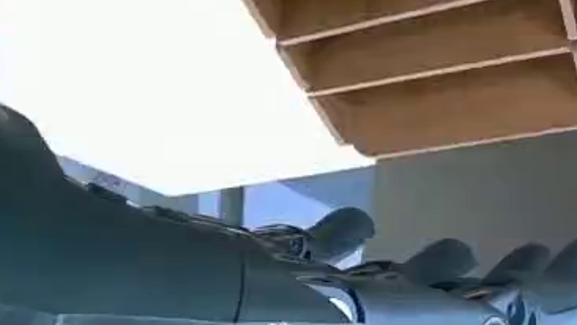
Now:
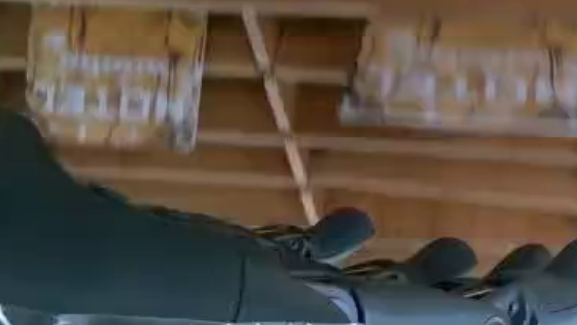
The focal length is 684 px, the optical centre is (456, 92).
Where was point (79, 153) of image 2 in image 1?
[324, 13]
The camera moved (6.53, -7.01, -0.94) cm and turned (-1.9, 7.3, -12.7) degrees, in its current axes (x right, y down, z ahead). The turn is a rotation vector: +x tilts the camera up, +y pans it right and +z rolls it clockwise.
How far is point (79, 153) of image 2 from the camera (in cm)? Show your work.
Match in image 1: (324, 13)
Lens distortion: small
With the camera's turn undone = (324, 13) rotated by (1.9, -7.3, 12.7) degrees = (255, -51)
Shift in y = -51 - 153 = -204 px
Pixels from centre = -51 - 92 = -143 px
Depth = (focal length * move down - pixels from centre * move ahead) / shift = (684 * (-7.01) - (-143) * (-0.94)) / (-204) = (-4794.84 - 134.42) / (-204) = -4929.26 / (-204) = 24.2 cm
